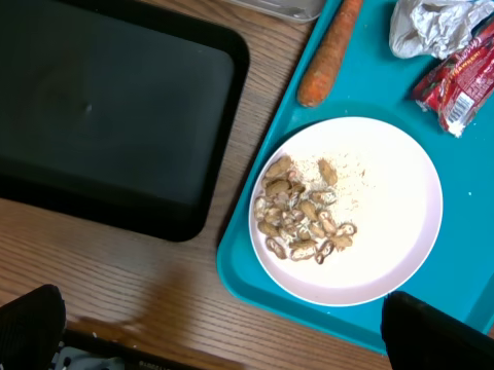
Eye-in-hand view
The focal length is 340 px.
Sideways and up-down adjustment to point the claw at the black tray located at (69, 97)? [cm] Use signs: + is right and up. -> -14.2, +1.2
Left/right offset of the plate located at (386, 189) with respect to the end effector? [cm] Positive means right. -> +15.9
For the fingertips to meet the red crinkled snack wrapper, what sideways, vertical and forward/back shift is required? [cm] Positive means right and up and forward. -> +20.1, +1.9, +22.7
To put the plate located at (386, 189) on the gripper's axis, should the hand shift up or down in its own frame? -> down
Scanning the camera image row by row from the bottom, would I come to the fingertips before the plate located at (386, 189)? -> yes
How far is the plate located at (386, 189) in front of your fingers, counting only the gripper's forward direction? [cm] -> 22.2
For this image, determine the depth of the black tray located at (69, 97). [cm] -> 30.5
